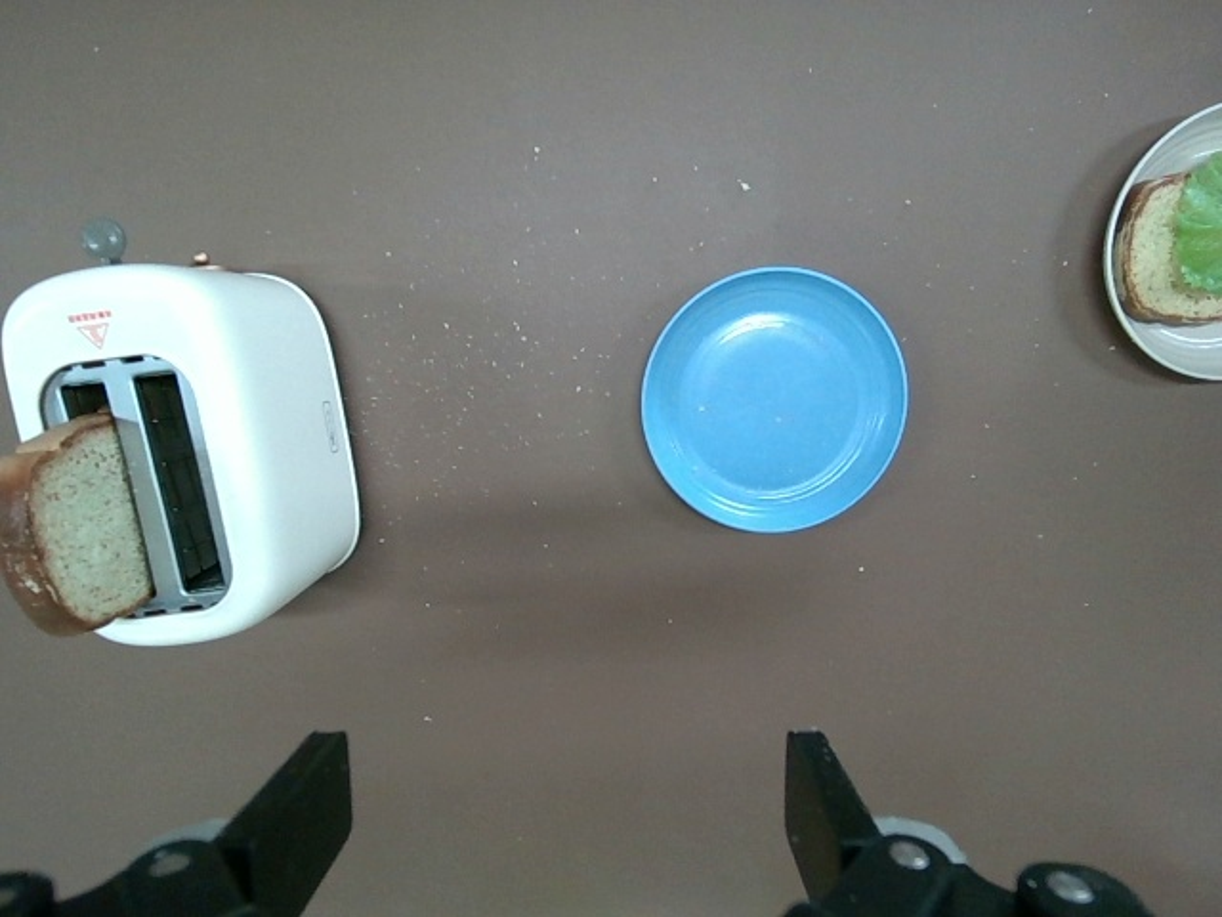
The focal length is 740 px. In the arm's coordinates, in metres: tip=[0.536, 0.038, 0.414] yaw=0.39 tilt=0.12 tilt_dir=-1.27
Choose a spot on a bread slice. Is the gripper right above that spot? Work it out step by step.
Bread slice: at (73, 558)
Spot straight below the gripper: (609, 436)
Error right in the image ≈ -0.269 m
Error up in the image ≈ -0.023 m
Image right, in the arm's axes = (cos(yaw), sin(yaw)) = (cos(0.39), sin(0.39)) = (0.925, 0.380)
Image up, in the arm's axes = (-sin(yaw), cos(yaw)) = (-0.380, 0.925)
Move = error right × image right + error up × image up = -0.269 × (0.925, 0.380) + (-0.023) × (-0.380, 0.925) = (-0.240, -0.123) m
New position = tip + move = (0.536, 0.038) + (-0.240, -0.123) = (0.296, -0.085) m
Distance to move = √((-0.240)² + (-0.123)²) = 0.270 m
Lined up (within 0.02 m)? 0.270 ≥ 0.02, so no
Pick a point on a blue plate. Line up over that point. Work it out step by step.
Blue plate: at (774, 396)
Spot straight below the gripper: (609, 436)
Error right in the image ≈ 0.127 m
Error up in the image ≈ 0.029 m
Image right, in the arm's axes = (cos(yaw), sin(yaw)) = (cos(0.39), sin(0.39)) = (0.925, 0.380)
Image up, in the arm's axes = (-sin(yaw), cos(yaw)) = (-0.380, 0.925)
Move = error right × image right + error up × image up = 0.127 × (0.925, 0.380) + 0.029 × (-0.380, 0.925) = (0.106, 0.075) m
New position = tip + move = (0.536, 0.038) + (0.106, 0.075) = (0.642, 0.113) m
Distance to move = √(0.106² + 0.075²) = 0.130 m
Lined up before the move (within 0.02 m)? 0.130 ≥ 0.02, so no
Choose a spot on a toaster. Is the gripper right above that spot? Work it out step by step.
Toaster: at (210, 363)
Spot straight below the gripper: (609, 436)
Error right in the image ≈ -0.216 m
Error up in the image ≈ 0.071 m
Image right, in the arm's axes = (cos(yaw), sin(yaw)) = (cos(0.39), sin(0.39)) = (0.925, 0.380)
Image up, in the arm's axes = (-sin(yaw), cos(yaw)) = (-0.380, 0.925)
Move = error right × image right + error up × image up = -0.216 × (0.925, 0.380) + 0.071 × (-0.380, 0.925) = (-0.227, -0.016) m
New position = tip + move = (0.536, 0.038) + (-0.227, -0.016) = (0.309, 0.022) m
Distance to move = √((-0.227)² + (-0.016)²) = 0.228 m
Lined up (within 0.02 m)? 0.228 ≥ 0.02, so no
